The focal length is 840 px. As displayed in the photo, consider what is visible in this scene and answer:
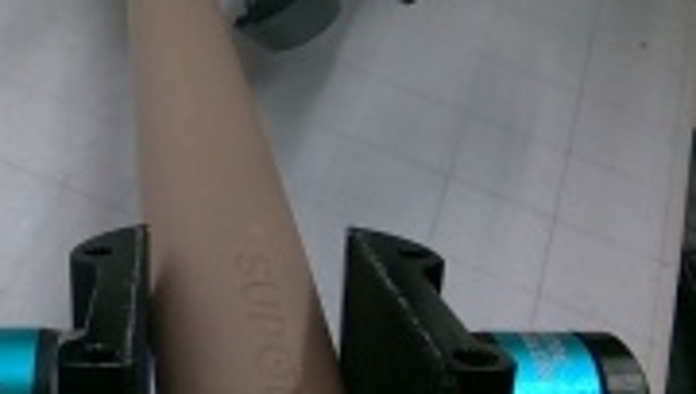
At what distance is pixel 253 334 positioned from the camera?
8.3cm

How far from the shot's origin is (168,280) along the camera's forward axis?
89mm

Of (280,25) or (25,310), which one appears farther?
(280,25)

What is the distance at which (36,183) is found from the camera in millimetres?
162

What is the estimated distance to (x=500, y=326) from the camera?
0.17 meters

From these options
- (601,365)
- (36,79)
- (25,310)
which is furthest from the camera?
(36,79)

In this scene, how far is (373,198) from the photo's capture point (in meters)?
0.18

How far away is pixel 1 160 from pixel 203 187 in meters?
0.09

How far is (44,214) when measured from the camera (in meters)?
0.16

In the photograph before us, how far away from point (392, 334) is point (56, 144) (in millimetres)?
111

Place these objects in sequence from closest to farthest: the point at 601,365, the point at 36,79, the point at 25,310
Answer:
the point at 601,365 < the point at 25,310 < the point at 36,79

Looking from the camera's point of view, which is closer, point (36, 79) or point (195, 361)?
point (195, 361)

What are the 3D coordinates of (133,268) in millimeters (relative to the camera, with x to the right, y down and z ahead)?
(-23, 7, 86)

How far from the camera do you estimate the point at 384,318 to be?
3.28 inches

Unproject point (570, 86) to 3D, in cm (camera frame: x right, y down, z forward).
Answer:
(5.1, -2.6, 21.8)

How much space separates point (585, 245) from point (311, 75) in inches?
2.75

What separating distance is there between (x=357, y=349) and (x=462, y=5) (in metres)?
0.15

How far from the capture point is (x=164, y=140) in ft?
0.33

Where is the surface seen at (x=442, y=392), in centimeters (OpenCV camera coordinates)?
(0.7, 1.6, 7.1)

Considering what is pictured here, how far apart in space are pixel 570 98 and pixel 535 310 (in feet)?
0.20

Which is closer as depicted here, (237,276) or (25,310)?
(237,276)

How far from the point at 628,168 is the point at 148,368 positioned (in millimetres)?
150

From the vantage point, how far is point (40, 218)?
158 mm
